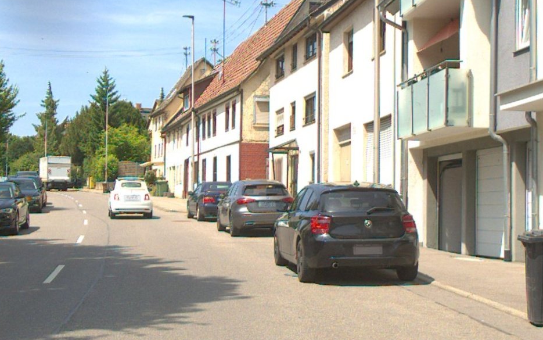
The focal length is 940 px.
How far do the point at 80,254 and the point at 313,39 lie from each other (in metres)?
18.7

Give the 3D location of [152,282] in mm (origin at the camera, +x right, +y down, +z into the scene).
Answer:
(-1800, 1624, 14105)

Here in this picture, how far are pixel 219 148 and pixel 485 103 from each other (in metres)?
29.9

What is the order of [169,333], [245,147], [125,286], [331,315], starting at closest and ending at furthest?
1. [169,333]
2. [331,315]
3. [125,286]
4. [245,147]

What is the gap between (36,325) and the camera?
9.95m

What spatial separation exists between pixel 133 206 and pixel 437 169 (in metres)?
14.5

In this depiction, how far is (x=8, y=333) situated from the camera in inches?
373

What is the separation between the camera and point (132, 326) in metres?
9.93

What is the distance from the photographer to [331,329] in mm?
9666

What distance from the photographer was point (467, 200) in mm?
21151

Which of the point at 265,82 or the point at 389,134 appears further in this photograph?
the point at 265,82

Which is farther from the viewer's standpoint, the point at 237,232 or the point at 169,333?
the point at 237,232

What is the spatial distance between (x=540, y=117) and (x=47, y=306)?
9.11 meters

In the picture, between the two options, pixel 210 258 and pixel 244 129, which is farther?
pixel 244 129

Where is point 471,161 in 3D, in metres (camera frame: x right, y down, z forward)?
(4.43, -0.17, 21.14)

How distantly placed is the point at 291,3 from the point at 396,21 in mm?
23626

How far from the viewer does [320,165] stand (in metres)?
34.0

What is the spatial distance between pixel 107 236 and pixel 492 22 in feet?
38.4

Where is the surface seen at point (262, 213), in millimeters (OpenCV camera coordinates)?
(-243, 1050, 24147)

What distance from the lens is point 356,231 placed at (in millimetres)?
13478

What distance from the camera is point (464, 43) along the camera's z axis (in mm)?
19305

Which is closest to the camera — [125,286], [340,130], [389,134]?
[125,286]

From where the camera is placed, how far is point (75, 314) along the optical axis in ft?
35.6
